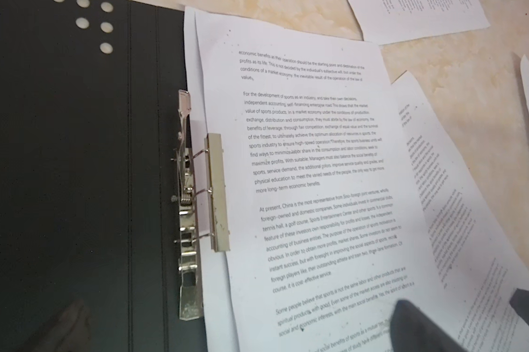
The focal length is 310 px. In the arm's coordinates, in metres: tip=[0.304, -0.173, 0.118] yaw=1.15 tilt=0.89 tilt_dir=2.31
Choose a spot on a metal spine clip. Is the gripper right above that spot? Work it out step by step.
Metal spine clip: at (214, 193)
Where the gripper would land: (155, 286)
Gap right in the image ~ 0.026 m
Gap up in the image ~ 0.050 m
Image right, in the arm's axes = (cos(yaw), sin(yaw)) = (cos(1.15), sin(1.15)) = (0.408, 0.913)
Image up, in the arm's axes = (-sin(yaw), cos(yaw)) = (-0.913, 0.408)
Move = gap right * image right + gap up * image up = 0.026 * (0.408, 0.913) + 0.050 * (-0.913, 0.408) = (-0.035, 0.044) m
Target = tip + move = (0.304, -0.173) + (-0.035, 0.044) = (0.269, -0.129) m
Length of the move = sqrt((-0.035)**2 + 0.044**2) = 0.056 m
Lined up (within 0.02 m)? 0.056 >= 0.02, so no
